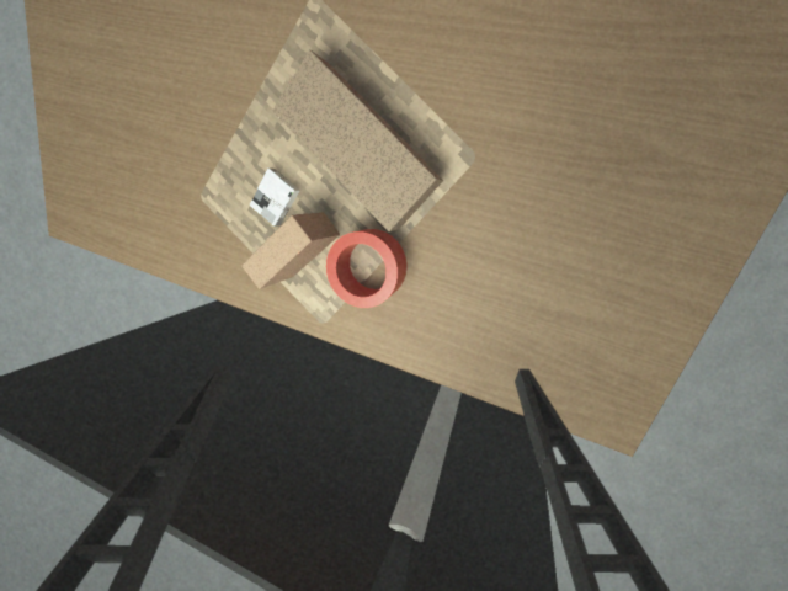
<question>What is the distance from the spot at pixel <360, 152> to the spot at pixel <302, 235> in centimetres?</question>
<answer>13.0</answer>
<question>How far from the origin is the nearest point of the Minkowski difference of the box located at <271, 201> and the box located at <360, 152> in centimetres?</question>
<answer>7.0</answer>
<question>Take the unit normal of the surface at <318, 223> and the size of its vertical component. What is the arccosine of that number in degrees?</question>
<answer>90</answer>
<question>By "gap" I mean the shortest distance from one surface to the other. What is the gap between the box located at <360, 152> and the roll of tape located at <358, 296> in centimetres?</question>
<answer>1.6</answer>
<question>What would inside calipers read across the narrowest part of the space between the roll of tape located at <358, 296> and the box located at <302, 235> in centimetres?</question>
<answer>1.4</answer>
